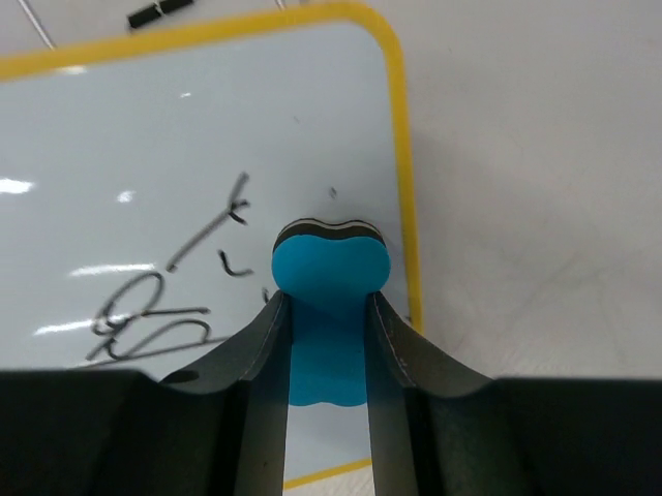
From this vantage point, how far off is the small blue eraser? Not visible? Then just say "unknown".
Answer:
137 mm.
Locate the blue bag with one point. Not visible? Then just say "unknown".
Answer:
unknown
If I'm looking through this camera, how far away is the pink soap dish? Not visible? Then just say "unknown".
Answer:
unknown
